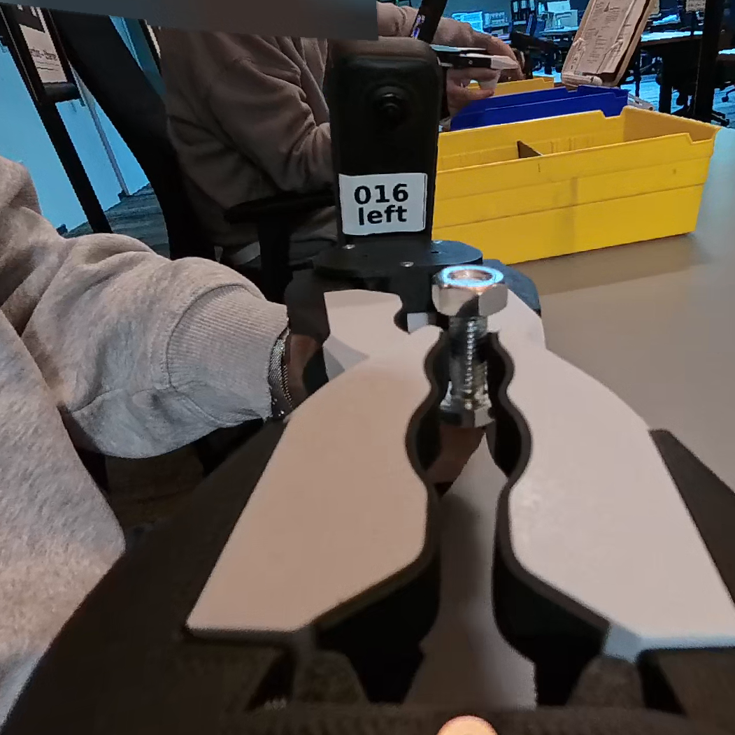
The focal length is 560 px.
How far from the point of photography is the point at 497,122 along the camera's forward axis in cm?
90.4

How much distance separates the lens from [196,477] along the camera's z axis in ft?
1.56

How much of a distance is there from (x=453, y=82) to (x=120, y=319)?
0.80 metres

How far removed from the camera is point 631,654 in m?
0.06

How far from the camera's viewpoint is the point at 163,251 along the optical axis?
337.5 cm

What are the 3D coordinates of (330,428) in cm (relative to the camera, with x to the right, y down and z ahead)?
(-0.5, 1.0, 9.7)

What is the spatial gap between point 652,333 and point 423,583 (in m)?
0.37

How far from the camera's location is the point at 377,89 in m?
0.22

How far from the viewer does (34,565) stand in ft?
0.98

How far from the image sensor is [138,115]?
1045 millimetres

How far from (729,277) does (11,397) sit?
0.51 meters

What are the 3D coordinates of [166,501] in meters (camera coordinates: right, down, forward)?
(-0.151, 0.105, 0.486)

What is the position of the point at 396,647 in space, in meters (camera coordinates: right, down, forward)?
(0.005, 0.037, 0.076)

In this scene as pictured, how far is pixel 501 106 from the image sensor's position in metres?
0.91

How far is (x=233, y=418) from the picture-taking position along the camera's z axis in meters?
0.37
